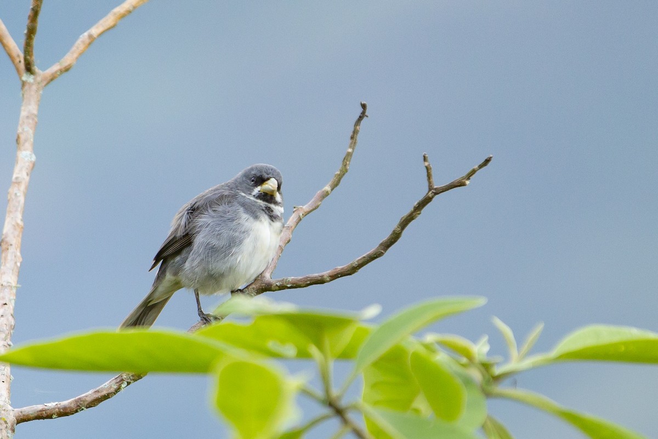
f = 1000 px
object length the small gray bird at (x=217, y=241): 4.3 inches
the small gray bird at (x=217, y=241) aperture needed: 2.0 inches
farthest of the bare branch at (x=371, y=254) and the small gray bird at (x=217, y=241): the small gray bird
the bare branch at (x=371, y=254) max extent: 4.4 inches
